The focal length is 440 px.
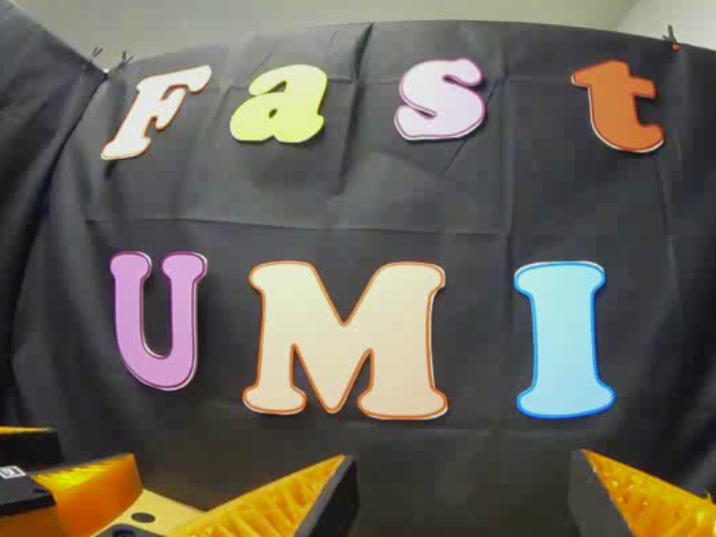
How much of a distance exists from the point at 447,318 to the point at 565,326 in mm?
212

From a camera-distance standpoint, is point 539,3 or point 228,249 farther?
point 539,3

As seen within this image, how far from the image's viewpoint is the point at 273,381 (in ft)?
2.435

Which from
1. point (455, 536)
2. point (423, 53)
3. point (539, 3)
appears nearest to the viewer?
point (455, 536)

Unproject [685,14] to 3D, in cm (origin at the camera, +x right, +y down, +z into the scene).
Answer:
(132.1, -130.8, 115.2)

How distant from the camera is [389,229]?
0.792 meters

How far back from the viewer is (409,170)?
83.0 centimetres

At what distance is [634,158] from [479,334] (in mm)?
537

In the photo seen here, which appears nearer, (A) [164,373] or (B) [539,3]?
(A) [164,373]

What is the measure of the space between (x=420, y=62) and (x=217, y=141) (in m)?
0.517

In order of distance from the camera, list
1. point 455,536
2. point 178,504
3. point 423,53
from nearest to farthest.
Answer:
point 455,536 → point 178,504 → point 423,53

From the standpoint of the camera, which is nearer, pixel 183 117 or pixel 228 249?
pixel 228 249

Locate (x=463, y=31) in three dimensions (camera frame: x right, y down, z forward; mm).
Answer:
(228, -685, 921)

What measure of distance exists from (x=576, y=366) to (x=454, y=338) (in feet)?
0.738

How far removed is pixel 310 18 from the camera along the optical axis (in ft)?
7.689

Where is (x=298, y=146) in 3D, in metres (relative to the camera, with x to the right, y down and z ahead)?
(-0.138, -0.292, 0.887)

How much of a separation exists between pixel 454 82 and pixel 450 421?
80.0cm

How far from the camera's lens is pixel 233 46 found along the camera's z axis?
1.058 metres

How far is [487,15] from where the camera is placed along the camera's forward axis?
2122 millimetres

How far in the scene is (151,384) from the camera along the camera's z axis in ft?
2.542

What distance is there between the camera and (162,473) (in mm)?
747

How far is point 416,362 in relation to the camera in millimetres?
718

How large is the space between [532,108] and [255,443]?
3.117ft
